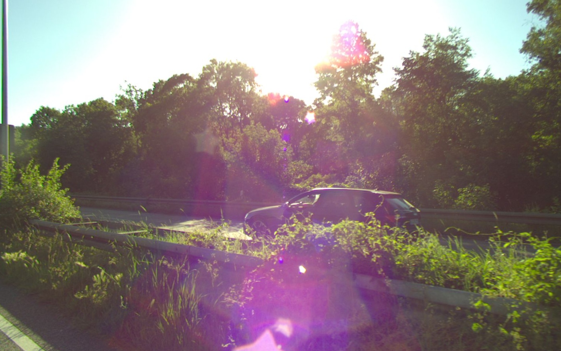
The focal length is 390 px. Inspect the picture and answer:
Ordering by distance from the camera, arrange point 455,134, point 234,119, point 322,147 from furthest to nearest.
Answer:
point 322,147 > point 234,119 > point 455,134

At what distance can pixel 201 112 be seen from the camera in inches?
2045

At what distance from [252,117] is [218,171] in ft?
135

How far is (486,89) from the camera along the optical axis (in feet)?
83.0

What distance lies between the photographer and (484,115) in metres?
26.0

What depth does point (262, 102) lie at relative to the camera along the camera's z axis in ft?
248

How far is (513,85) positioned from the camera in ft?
84.7

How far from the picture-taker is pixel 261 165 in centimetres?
2524

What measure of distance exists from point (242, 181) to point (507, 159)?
16655mm

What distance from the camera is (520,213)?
1134 cm

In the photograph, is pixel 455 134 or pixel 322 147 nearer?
pixel 455 134

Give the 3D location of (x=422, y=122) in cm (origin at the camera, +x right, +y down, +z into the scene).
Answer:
(1033, -375, 2853)

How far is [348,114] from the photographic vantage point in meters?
42.8

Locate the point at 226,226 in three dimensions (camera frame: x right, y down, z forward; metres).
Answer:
(-2.14, 1.98, 15.53)

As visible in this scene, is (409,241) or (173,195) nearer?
(409,241)

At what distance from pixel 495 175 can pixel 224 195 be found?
56.3ft

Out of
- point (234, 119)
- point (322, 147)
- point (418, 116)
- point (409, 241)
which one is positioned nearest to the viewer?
point (409, 241)

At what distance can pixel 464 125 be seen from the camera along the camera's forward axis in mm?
27245

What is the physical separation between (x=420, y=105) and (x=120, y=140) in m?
36.8

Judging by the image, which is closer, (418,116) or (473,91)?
(473,91)

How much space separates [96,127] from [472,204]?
46.6 metres

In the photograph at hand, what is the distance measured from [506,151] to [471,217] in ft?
70.5

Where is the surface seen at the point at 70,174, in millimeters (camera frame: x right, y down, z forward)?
(-21479, -102, 39993)
